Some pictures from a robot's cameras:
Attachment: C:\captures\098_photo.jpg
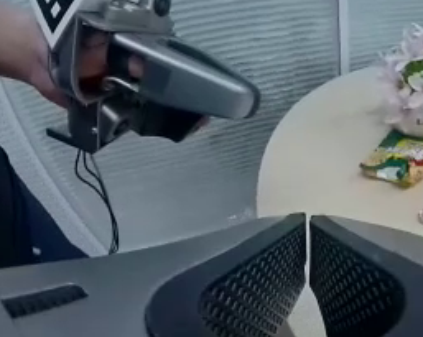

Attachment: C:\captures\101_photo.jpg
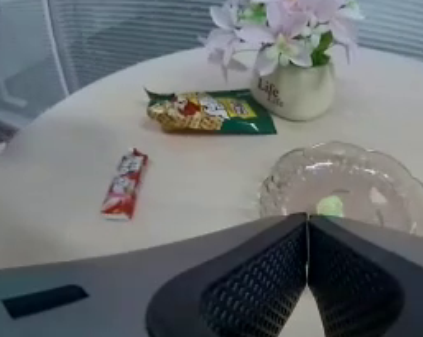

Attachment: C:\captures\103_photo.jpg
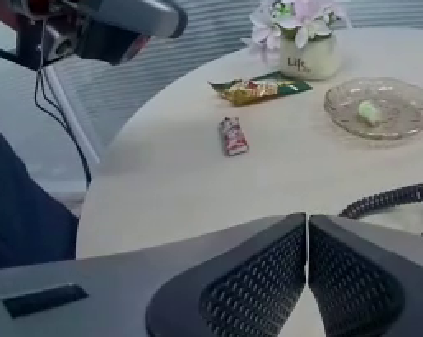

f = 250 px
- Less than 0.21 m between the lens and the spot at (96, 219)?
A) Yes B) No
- B
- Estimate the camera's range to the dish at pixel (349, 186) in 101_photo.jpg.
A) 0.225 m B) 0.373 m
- A
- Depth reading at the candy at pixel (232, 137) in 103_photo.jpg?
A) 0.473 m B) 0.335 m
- B
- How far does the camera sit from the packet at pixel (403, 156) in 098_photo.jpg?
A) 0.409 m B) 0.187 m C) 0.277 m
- C
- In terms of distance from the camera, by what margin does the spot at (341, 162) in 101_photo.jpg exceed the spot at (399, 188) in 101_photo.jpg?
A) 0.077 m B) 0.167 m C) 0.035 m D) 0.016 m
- C
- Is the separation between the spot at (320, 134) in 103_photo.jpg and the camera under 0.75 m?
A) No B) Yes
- B
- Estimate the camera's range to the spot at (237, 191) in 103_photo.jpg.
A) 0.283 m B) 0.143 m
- A
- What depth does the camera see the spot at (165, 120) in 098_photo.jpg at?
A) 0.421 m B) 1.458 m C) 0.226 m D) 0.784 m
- C
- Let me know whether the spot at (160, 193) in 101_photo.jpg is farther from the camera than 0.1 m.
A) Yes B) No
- A
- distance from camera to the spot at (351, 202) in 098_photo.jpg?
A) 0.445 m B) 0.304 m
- B
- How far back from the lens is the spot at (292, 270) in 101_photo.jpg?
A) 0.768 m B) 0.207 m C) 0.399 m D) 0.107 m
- D
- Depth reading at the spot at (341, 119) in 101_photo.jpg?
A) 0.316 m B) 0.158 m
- A
